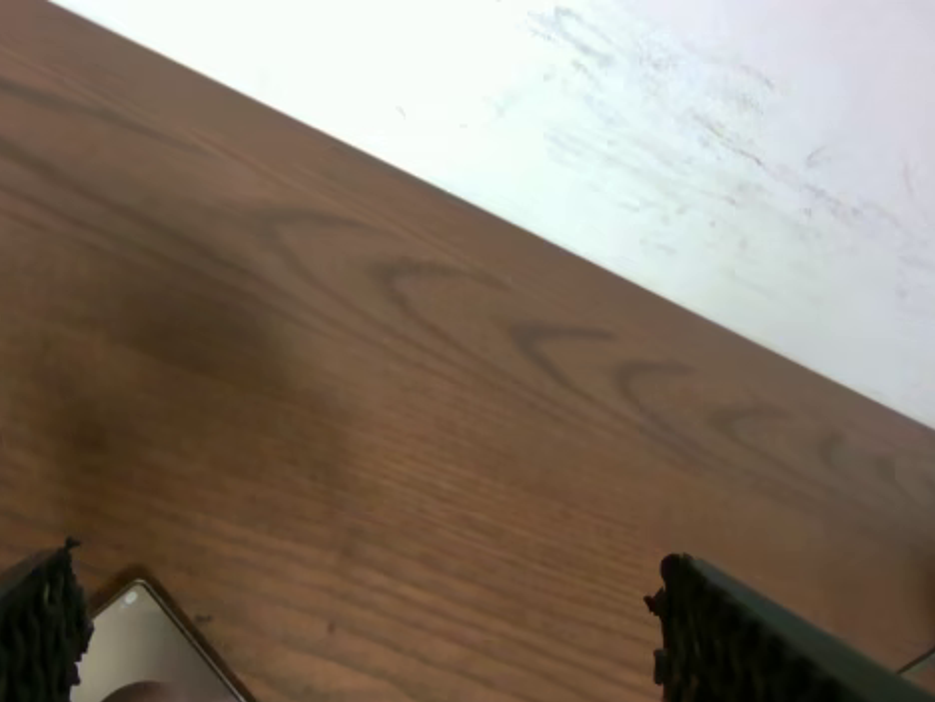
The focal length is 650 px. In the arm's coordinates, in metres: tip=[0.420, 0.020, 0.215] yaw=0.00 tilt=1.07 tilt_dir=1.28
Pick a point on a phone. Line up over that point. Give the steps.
Phone: at (154, 677)
Where the gripper would land: (137, 688)
Offset right in the picture ≈ 0.006 m
Offset up in the picture ≈ 0.005 m
Picture right, in the arm's axes = (cos(yaw), sin(yaw)) = (cos(0.00), sin(0.00)) = (1.000, 0.000)
Picture up, in the arm's axes = (-sin(yaw), cos(yaw)) = (0.000, 1.000)
Move = offset right * picture right + offset up * picture up = 0.006 * (1.000, 0.000) + 0.005 * (0.000, 1.000) = (0.006, 0.005) m
Goal = tip + move = (0.420, 0.020) + (0.006, 0.005) = (0.426, 0.025) m
Length of the move = sqrt(0.006^2 + 0.005^2) = 0.008 m
Lined up to begin with (within 0.02 m)? 0.008 < 0.02, so yes
